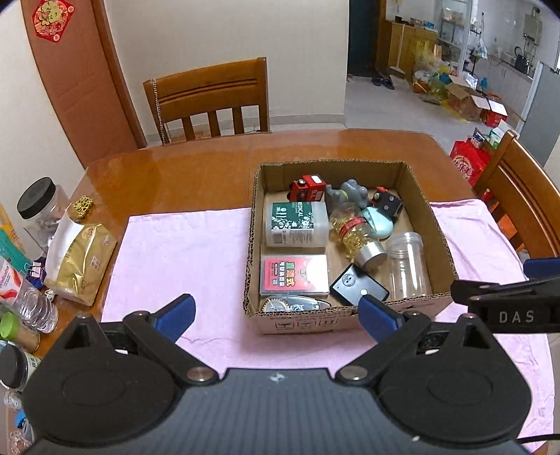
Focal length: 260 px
Prompt: Estimate the distance that separates the spot at pixel 114,90 and the spot at pixel 449,314.
A) 231.5 cm
B) 381.8 cm
C) 629.8 cm
Response: A)

Prompt: How far does the camera sit from the spot at pixel 449,314?
A) 16.5 cm
B) 30.1 cm
Response: B)

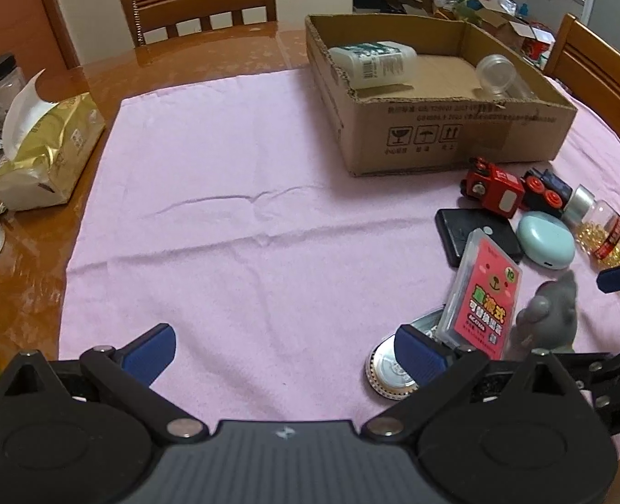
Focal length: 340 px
Prompt: Estimate the distance that separates the spot at pixel 219,30 and the spot at pixel 338,263.
A) 5.5 cm
B) 54.5 cm
C) 25.4 cm
D) 11.9 cm
Response: B)

Prompt: How far does the camera sit from the spot at pixel 219,30?
A) 52.6 cm
B) 84.5 cm
C) 20.4 cm
D) 32.8 cm
Response: A)

